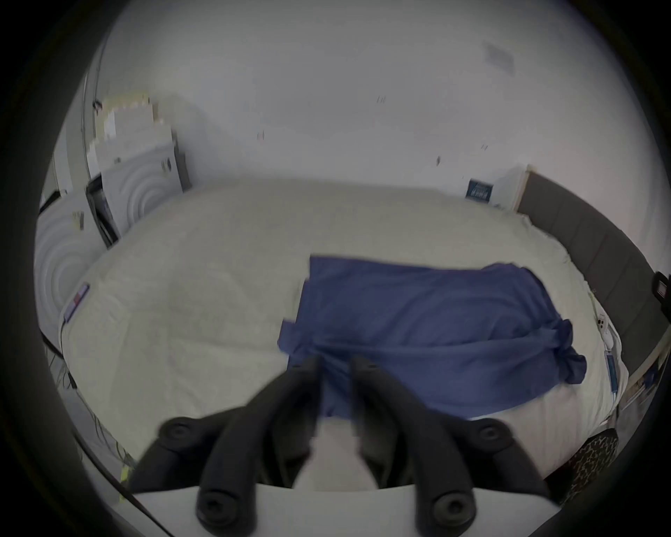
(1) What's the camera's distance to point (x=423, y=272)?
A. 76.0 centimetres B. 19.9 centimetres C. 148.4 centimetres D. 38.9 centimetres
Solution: D
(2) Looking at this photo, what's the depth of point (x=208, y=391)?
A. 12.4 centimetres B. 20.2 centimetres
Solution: B
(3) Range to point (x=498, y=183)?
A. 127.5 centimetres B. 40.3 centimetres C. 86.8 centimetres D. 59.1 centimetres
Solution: C
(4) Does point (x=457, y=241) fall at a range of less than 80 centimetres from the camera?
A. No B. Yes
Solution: B
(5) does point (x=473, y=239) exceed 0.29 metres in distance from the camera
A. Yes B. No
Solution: A
